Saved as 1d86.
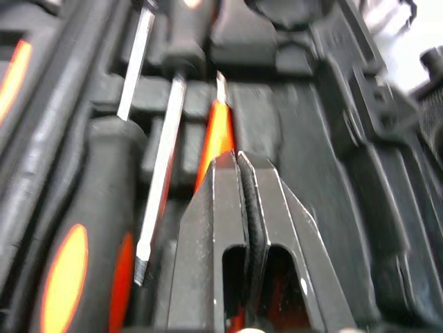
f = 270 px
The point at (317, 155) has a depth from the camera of 12.8 cm.
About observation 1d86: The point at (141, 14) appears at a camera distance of 16.9 cm.
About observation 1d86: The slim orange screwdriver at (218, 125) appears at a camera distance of 11.4 cm.
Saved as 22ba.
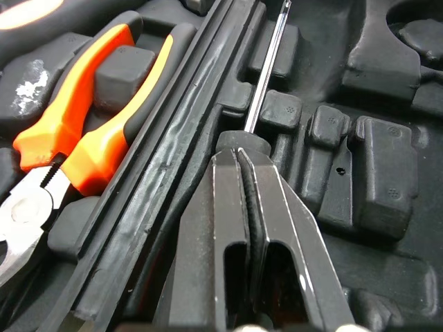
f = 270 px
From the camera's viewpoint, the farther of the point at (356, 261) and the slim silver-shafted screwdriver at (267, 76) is the slim silver-shafted screwdriver at (267, 76).
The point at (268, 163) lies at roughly 7.8 cm from the camera.
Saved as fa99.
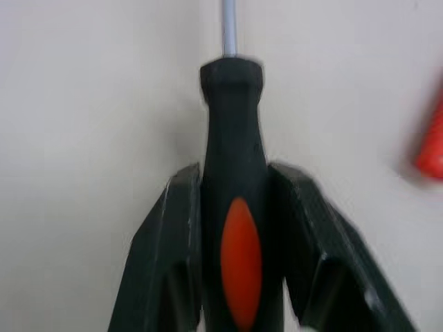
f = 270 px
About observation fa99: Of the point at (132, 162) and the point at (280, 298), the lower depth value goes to the point at (280, 298).
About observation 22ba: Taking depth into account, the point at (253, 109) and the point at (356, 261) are 7.3 cm apart.
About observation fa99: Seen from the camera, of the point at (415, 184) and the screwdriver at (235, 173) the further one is the point at (415, 184).
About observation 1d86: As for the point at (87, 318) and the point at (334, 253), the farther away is the point at (334, 253).
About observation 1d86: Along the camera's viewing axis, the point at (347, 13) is 18.1 cm out.
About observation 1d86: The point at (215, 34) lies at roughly 15.4 cm from the camera.
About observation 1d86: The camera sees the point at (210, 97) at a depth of 12.9 cm.
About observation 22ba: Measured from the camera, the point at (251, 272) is 6.2 cm away.
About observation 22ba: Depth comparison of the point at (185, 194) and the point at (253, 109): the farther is the point at (253, 109).
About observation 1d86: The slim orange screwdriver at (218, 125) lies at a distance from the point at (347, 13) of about 13.8 cm.
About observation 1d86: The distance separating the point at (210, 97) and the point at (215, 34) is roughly 4.9 cm.
